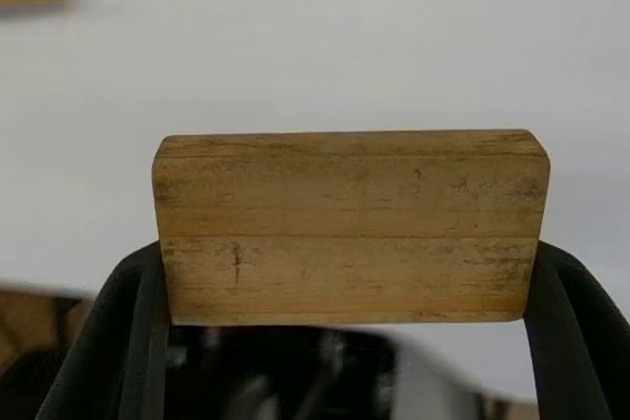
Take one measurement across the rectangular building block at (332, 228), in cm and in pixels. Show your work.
Physical size ≈ 6.8 cm
Edge pixels: (158, 232), (541, 225)
Size in the image = √((541 − 158)² + (232 − 225)²) = 383 px
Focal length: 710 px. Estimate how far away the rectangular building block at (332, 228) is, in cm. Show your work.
Distance = focal length × physical size ÷ size in the image = 710 × 6.8 ÷ 383 = 12.6 cm
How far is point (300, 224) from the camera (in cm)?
12.5
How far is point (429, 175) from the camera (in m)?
0.119
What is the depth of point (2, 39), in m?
0.289
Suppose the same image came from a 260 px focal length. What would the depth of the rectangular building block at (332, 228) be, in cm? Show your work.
Distance = focal length × physical size ÷ size in the image = 260 × 6.8 ÷ 383 = 4.6 cm
